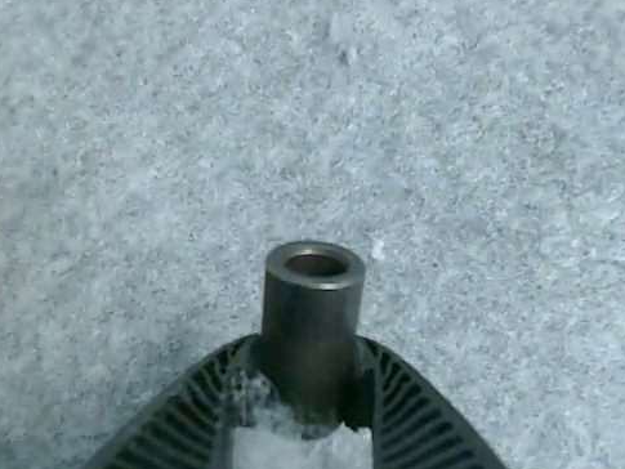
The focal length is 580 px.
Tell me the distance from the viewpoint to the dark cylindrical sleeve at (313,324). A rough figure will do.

I'd say 11 centimetres.

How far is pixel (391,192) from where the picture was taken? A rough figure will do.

It's roughly 21 centimetres from the lens.

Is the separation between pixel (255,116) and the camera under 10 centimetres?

No.

